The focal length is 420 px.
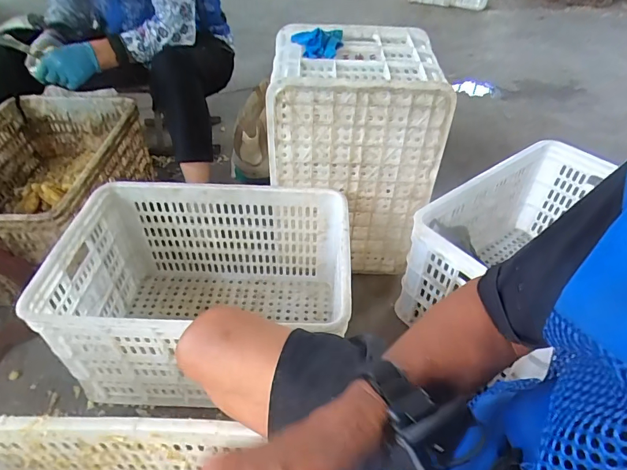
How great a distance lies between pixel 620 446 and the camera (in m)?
0.18

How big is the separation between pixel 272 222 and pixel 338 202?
0.16m

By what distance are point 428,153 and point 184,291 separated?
64.3 cm

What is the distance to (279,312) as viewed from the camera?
966 mm

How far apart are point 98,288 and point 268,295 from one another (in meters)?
0.36

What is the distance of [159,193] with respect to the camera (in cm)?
87.5

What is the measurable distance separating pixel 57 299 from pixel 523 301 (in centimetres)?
73.2

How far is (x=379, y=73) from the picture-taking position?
78.9cm

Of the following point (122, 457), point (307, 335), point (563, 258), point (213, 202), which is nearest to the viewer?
point (563, 258)

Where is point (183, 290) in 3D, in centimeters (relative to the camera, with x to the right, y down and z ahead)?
(-31.6, 13.5, 100.9)

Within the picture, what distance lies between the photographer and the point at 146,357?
701 mm

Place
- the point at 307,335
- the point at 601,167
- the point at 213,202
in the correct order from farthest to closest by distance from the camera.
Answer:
the point at 601,167
the point at 213,202
the point at 307,335

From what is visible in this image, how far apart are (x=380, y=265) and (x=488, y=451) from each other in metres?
0.72

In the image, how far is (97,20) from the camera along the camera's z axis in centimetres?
114.0

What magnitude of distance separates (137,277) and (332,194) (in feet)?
1.71

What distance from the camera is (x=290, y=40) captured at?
85.2 centimetres

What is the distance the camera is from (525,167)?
3.315 ft

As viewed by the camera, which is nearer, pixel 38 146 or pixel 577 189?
pixel 577 189

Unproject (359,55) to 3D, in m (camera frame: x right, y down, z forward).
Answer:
(0.094, -0.363, 0.840)

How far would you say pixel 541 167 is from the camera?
1042 mm

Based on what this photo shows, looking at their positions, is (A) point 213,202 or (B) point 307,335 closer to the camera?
(B) point 307,335

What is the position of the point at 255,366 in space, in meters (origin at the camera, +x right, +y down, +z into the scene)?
(-0.065, 0.148, 0.468)

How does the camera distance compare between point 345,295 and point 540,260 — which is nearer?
point 540,260
